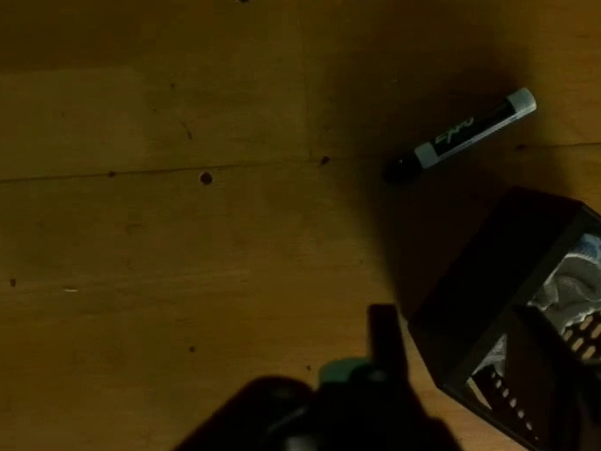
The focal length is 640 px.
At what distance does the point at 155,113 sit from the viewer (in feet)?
1.57

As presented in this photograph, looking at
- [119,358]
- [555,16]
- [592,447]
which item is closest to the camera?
[592,447]

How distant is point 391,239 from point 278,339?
118mm

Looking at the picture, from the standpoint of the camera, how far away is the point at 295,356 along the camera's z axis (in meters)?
0.50

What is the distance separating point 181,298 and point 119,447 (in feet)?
0.44

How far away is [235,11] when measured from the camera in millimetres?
469

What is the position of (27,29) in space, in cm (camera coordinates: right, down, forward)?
(-19.3, -13.9, 47.5)

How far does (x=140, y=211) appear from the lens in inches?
19.31

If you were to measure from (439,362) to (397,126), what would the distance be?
176mm

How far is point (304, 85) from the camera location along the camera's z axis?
47.4 centimetres

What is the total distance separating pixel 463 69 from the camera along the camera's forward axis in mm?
469

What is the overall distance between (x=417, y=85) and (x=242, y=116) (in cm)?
13.0

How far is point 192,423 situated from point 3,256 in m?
0.19

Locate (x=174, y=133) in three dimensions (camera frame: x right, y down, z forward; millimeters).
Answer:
(-92, -67, 482)

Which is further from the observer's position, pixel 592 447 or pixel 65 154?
pixel 65 154

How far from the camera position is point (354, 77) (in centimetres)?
47.2

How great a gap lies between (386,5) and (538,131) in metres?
0.14

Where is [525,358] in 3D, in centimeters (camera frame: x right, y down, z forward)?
(5.6, 3.3, 15.4)

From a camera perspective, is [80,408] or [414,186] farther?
[80,408]

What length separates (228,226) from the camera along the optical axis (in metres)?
0.49

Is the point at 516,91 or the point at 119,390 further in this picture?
the point at 119,390

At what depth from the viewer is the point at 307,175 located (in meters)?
0.48

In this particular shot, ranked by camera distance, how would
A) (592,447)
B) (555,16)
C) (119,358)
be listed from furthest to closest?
(119,358) > (555,16) > (592,447)
